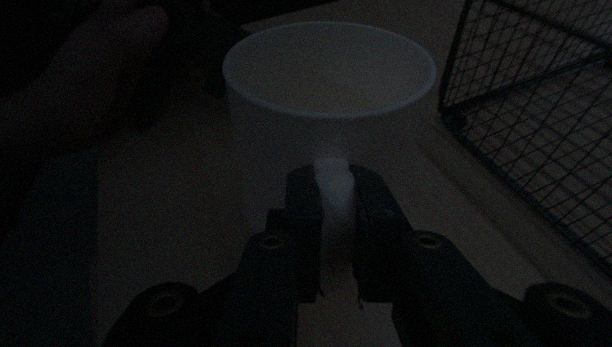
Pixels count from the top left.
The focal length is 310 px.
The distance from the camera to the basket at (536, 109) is 10.0 inches.
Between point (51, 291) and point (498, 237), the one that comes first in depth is point (498, 237).
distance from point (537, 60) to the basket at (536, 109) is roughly 3.0 inches
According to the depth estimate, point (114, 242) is 8.1 inches from the camera.
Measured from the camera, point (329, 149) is 3.8 inches away.
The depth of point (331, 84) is 6.8 inches.
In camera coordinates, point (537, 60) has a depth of 11.6 inches.
